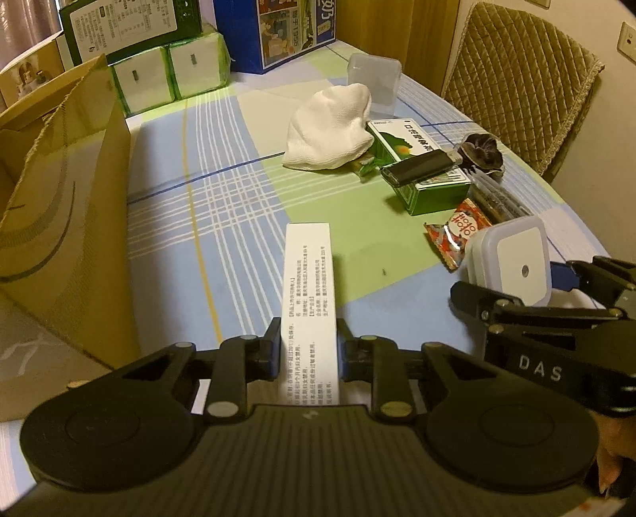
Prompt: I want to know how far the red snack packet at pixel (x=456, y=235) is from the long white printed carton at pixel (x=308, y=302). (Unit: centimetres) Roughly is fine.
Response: 14 cm

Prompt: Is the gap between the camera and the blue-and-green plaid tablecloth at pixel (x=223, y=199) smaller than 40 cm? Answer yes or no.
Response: yes

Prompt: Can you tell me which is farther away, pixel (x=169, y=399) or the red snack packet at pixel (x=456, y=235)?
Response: the red snack packet at pixel (x=456, y=235)

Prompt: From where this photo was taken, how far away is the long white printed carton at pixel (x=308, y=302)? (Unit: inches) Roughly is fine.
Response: 6 in

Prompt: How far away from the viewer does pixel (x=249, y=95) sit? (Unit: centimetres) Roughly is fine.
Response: 38 cm

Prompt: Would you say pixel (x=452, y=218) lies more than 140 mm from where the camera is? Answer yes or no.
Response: yes

